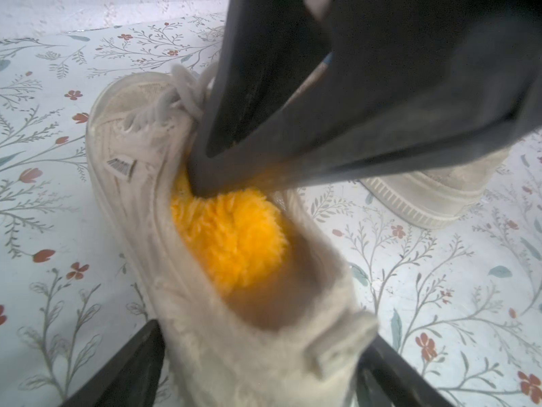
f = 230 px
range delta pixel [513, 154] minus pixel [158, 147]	23 centimetres
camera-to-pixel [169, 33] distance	33 centimetres
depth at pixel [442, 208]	20 centimetres
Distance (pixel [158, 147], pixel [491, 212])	31 centimetres
